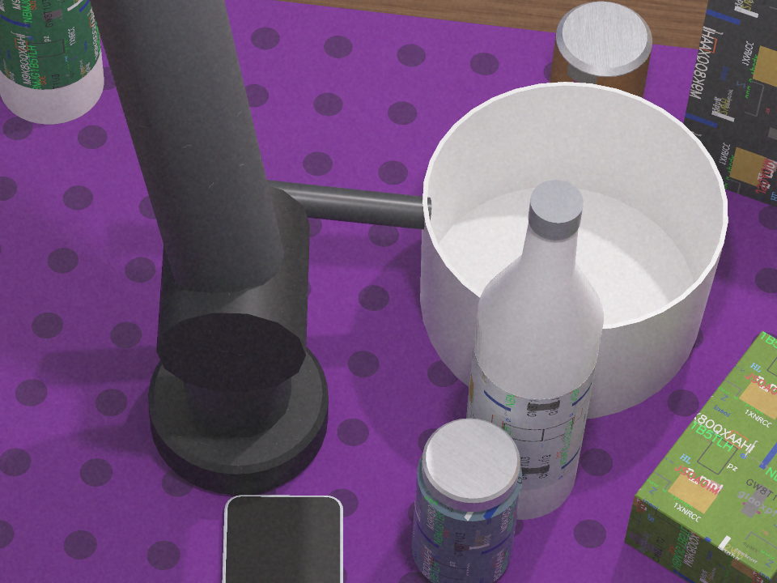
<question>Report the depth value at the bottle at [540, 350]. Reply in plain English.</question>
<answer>In this image, the depth of the bottle at [540, 350] is roughly 1.51 m.</answer>
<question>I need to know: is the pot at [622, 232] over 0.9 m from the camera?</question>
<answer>yes</answer>
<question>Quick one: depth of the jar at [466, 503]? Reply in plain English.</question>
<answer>The estimated depth of the jar at [466, 503] from the camera is 1.55 m.</answer>
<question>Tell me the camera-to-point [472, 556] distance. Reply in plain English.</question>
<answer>From where the picture was taken, point [472, 556] is about 1.60 m away.</answer>
